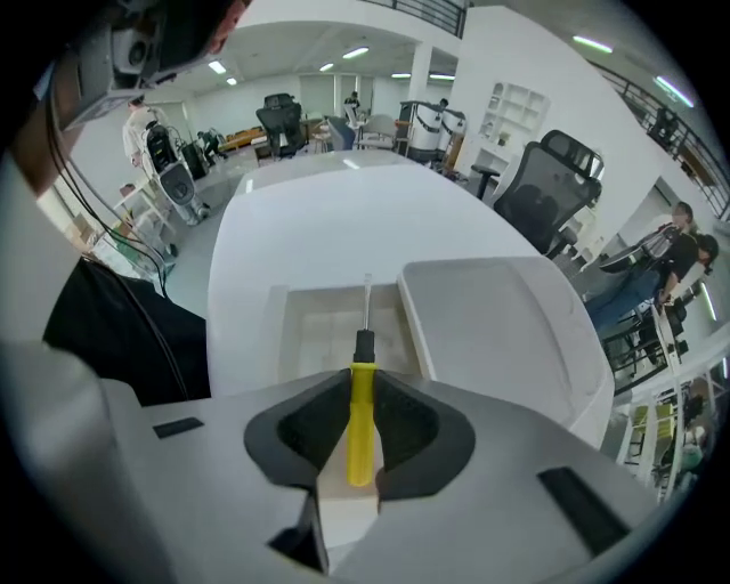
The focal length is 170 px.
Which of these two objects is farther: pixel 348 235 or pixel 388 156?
pixel 388 156

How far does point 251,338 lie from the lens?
0.186 metres

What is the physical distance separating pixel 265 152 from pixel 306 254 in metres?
3.762

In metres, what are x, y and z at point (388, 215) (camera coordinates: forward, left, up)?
(0.347, -0.050, 0.156)

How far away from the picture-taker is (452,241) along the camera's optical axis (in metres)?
0.319

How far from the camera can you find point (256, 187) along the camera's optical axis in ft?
1.395

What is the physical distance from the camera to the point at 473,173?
245.6 centimetres

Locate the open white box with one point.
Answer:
(300, 337)

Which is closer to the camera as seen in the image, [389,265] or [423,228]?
[389,265]

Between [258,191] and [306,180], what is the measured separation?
5.56 inches

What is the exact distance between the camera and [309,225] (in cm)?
31.4

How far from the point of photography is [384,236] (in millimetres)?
307

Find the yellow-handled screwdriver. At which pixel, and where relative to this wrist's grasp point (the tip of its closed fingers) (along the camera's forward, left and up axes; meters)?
(361,416), offset (-0.017, -0.005, -0.024)

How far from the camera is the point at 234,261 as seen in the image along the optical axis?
0.256 metres

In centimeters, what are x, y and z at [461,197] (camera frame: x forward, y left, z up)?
(44.7, -29.2, 27.5)

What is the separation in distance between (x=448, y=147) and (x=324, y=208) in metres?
3.703

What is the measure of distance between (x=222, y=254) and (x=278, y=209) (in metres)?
0.159

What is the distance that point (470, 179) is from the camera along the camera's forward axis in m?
2.474

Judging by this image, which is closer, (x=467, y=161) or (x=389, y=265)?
(x=389, y=265)
